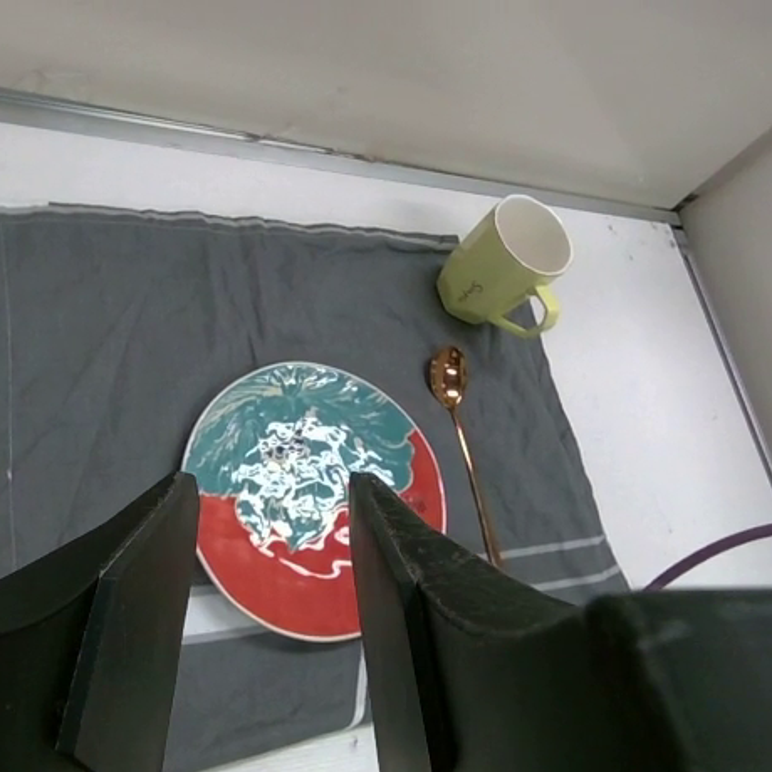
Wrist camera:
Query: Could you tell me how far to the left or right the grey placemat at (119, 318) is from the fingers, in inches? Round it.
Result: My estimate is 5 inches left.
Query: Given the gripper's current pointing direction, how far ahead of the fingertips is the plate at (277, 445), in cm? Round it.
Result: Looks like 22 centimetres.
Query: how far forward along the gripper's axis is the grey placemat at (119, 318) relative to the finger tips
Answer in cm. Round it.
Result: 30 centimetres more.
